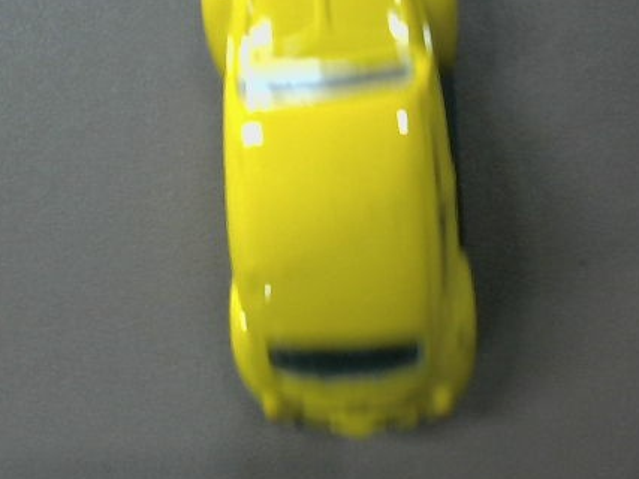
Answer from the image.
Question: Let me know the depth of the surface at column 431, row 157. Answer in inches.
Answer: About 4.4 inches.

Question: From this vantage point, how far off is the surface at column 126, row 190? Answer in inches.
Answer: About 6.0 inches from the camera.

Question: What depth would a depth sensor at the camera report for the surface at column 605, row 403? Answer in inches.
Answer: Roughly 5.7 inches from the viewpoint.

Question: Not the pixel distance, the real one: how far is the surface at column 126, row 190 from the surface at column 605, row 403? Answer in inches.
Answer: Around 4.4 inches.

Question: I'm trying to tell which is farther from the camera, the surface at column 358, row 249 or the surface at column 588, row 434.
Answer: Probably the surface at column 588, row 434.

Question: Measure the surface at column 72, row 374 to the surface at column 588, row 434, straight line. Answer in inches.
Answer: It comes to 4.4 inches.

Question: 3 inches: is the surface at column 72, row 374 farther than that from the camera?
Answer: yes

